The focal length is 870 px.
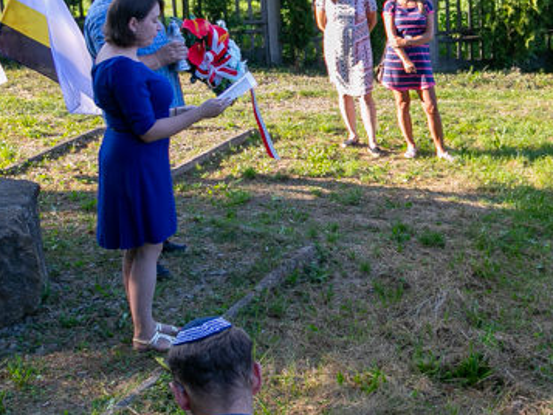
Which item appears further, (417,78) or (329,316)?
(417,78)

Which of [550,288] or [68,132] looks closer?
[550,288]

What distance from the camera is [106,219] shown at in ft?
15.3

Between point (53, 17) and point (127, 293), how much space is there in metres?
2.62

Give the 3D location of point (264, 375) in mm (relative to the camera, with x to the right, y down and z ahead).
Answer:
(-54, 850, 4507)

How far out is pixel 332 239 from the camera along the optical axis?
21.3ft

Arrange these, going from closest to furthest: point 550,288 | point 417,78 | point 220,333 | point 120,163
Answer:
point 220,333 → point 120,163 → point 550,288 → point 417,78

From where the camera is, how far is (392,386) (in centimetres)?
440

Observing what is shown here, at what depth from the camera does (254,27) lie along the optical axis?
1580 centimetres

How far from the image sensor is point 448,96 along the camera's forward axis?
12523 mm

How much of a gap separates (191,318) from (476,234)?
245cm

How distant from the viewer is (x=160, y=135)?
176 inches

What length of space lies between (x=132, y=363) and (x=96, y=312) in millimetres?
711

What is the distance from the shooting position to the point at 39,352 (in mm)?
4935

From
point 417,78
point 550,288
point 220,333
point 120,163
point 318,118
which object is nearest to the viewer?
point 220,333

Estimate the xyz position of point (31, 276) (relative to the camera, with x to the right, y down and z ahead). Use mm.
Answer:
(-1382, 389, 5212)

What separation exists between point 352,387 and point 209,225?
2.65 metres

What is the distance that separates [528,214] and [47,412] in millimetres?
4241

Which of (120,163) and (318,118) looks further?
(318,118)

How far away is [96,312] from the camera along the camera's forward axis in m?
5.38

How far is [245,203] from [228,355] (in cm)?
534

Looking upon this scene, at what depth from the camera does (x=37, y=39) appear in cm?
669

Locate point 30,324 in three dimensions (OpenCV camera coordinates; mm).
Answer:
(-1387, 661, 5212)
